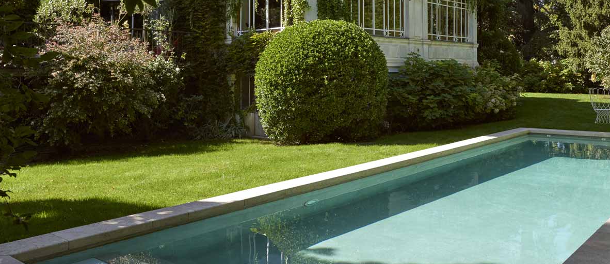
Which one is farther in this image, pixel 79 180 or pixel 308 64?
pixel 308 64

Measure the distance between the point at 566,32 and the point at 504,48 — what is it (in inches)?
188

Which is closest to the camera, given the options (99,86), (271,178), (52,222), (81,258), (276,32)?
(81,258)

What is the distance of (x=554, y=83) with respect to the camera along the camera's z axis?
22.9 meters

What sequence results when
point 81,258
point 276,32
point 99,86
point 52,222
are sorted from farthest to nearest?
point 276,32 > point 99,86 > point 52,222 > point 81,258

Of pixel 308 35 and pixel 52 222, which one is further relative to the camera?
pixel 308 35

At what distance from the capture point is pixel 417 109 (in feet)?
44.1

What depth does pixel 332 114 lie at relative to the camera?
11315mm

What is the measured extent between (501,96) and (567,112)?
3084 millimetres

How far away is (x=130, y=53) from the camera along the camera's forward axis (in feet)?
35.8

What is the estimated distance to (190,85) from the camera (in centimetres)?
1479

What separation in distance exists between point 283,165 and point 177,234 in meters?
3.71

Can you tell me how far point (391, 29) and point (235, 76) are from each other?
14.7 feet

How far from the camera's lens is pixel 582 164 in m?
9.84

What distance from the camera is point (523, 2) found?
93.7 feet

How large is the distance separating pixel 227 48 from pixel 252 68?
140 cm

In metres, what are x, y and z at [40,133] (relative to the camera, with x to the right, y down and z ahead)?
(-5.14, 0.02, 10.73)

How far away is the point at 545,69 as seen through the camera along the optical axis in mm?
23223

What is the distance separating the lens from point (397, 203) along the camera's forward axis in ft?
23.8

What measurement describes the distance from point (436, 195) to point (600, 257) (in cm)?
368

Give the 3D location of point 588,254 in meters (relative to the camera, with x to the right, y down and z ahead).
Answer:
(2.24, 0.98, 4.16)

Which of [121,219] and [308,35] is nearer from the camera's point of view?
[121,219]

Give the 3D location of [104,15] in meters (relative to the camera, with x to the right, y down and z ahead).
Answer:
(-5.92, -3.46, 16.14)
